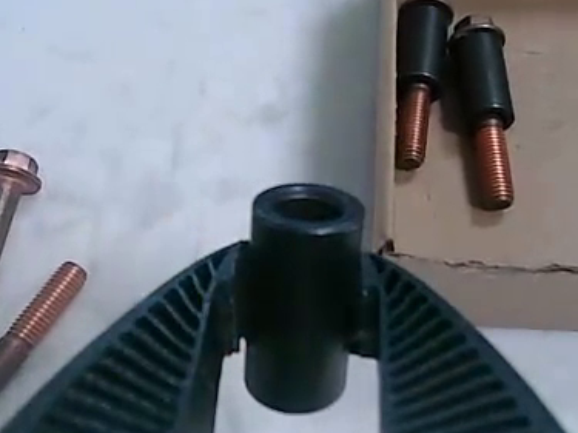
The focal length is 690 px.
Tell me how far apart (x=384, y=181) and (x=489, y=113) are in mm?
66

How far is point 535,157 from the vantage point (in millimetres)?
238

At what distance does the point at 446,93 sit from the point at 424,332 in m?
0.162

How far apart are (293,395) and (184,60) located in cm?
18.0

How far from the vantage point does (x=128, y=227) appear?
243 mm

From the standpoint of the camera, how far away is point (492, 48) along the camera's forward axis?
0.240 metres

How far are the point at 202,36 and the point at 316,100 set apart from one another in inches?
2.30

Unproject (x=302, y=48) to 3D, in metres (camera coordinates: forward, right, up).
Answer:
(0.275, 0.005, 0.068)

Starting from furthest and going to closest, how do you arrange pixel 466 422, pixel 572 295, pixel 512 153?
1. pixel 512 153
2. pixel 572 295
3. pixel 466 422

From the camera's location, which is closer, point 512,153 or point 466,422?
point 466,422

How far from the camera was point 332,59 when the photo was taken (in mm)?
271

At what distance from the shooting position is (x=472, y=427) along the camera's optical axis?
0.088 meters

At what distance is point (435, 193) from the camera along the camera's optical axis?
0.234m

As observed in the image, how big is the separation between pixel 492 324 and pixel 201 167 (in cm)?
11.4

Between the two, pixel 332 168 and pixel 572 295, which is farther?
pixel 332 168

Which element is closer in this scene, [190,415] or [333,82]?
[190,415]

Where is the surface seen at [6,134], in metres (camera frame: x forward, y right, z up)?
(0.266, -0.106, 0.031)

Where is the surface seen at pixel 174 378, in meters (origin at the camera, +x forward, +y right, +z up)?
(0.100, -0.016, -0.022)

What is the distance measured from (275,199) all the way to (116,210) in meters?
0.130

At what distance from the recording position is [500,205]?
0.226 m

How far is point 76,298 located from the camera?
9.10 inches

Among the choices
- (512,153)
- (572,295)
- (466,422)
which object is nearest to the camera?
(466,422)

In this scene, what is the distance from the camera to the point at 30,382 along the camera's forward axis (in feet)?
0.719
